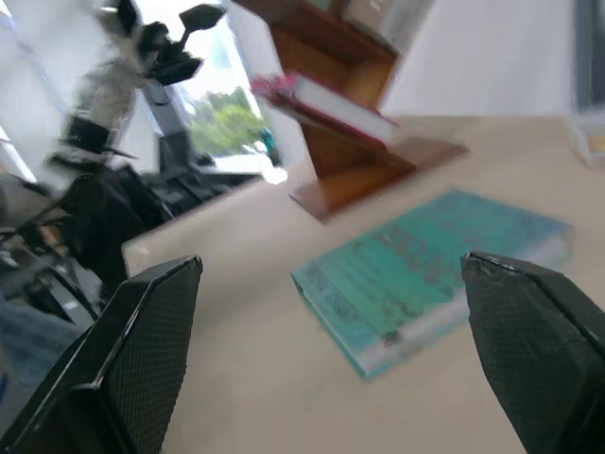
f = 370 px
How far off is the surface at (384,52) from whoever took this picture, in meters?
~0.543 m
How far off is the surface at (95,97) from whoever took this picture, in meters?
~0.466 m
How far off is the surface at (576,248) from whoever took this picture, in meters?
~0.342 m
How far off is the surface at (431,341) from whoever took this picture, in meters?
~0.313 m
